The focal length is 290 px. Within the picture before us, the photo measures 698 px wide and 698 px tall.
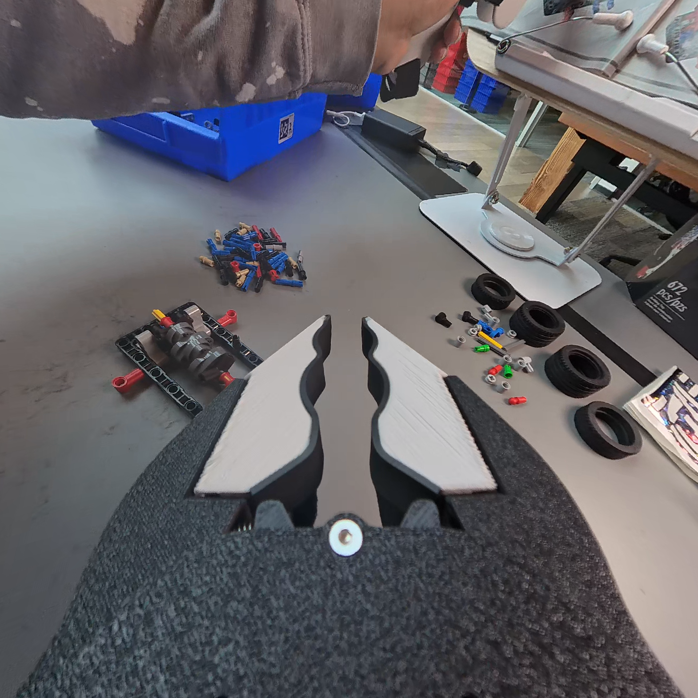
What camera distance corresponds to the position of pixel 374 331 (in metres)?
0.120

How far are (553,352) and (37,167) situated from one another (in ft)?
1.764

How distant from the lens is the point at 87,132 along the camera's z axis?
1.141 ft

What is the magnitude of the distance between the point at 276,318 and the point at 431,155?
0.505m

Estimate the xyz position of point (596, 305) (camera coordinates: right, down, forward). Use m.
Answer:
(0.295, -0.051, 0.349)

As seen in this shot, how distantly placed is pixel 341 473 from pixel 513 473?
0.417 ft

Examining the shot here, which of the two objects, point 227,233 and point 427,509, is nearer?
point 427,509

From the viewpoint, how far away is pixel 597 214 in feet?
8.398

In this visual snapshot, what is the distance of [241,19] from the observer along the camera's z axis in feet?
0.611

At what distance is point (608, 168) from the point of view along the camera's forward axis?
1.246 meters

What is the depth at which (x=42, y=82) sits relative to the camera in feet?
0.602

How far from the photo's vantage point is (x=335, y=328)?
0.245 m

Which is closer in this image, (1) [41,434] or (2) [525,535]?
(2) [525,535]

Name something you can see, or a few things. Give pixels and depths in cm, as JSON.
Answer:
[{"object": "grey table", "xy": [113, 227], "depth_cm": 26.3}]

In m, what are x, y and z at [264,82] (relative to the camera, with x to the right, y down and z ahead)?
(-0.061, -0.193, 0.213)

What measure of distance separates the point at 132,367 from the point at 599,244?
2.928 m

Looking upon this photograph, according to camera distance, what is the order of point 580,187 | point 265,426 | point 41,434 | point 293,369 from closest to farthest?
point 265,426 → point 293,369 → point 41,434 → point 580,187

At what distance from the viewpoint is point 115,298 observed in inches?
8.60
